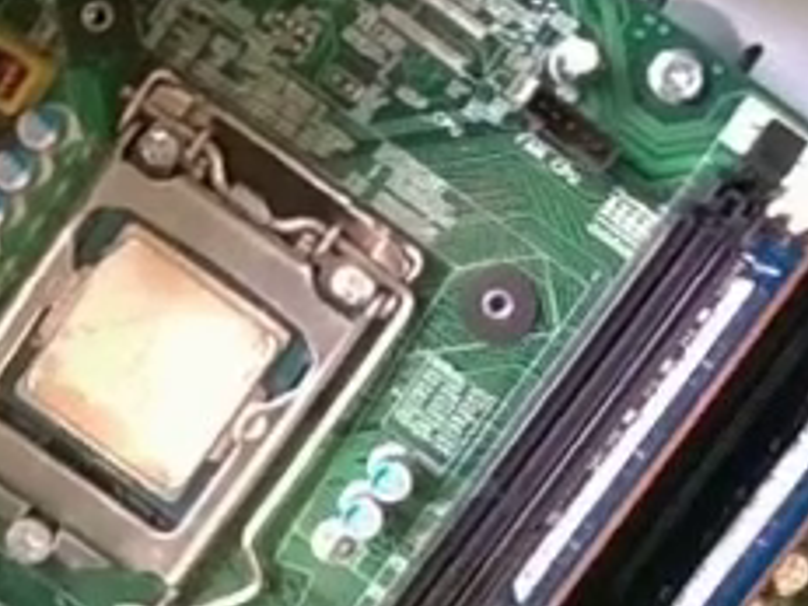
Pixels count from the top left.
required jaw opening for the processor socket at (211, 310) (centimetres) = 5
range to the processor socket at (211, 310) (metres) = 0.21
